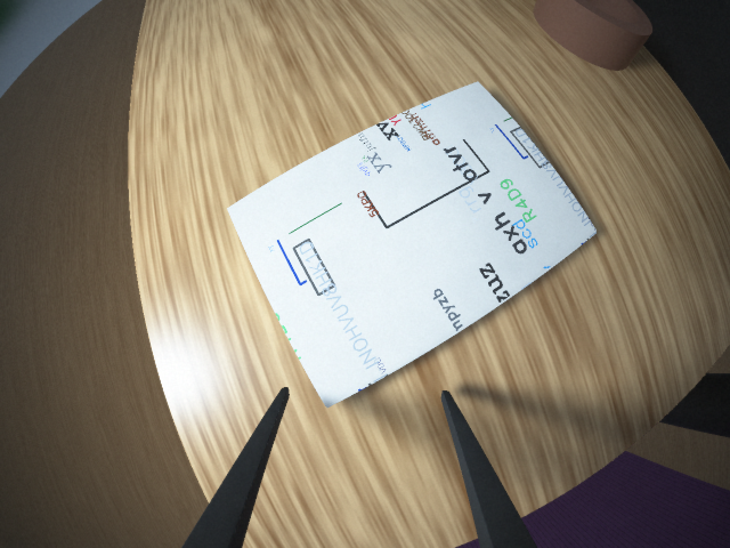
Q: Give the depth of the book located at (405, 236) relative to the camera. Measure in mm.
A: About 156 millimeters
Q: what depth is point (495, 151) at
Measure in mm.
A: About 162 millimeters
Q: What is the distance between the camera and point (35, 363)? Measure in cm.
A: About 109.2 centimeters
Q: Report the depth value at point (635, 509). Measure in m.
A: About 0.304 meters
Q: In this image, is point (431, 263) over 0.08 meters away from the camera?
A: Yes
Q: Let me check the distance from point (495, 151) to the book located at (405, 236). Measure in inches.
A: About 2.9 inches
